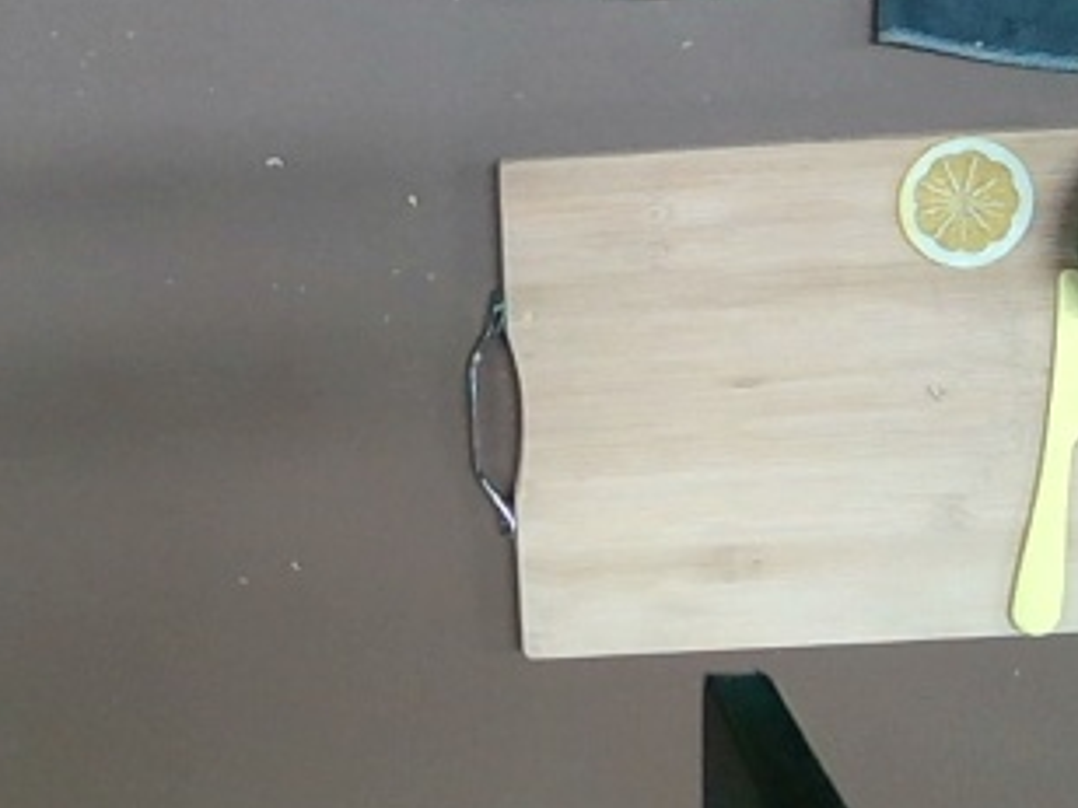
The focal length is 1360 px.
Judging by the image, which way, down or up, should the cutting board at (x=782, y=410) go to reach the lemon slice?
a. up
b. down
a.
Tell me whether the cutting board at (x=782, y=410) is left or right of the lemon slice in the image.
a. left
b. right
a.
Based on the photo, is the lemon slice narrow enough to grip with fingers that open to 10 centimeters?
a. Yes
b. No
a.
